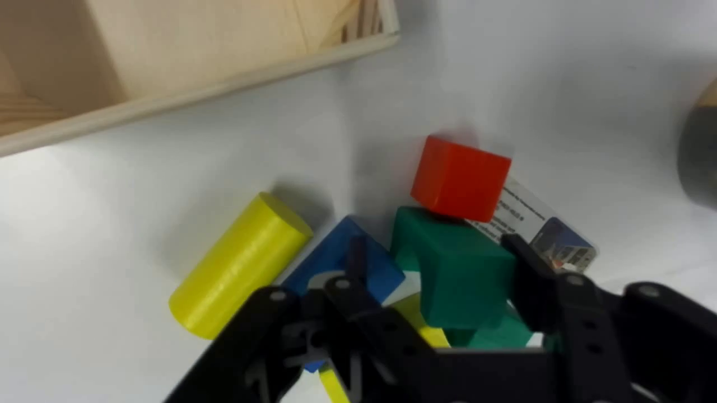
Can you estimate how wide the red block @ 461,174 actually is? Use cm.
My estimate is 3.8 cm.

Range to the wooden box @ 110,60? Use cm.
Roughly 15.4 cm.

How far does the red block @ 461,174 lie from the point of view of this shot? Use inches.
6.6 in from the camera.

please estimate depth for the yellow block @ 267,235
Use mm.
Maybe 159 mm.

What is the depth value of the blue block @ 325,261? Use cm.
The camera is 17.2 cm from the blue block @ 325,261.

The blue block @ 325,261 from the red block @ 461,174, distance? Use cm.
Straight line: 6.7 cm.

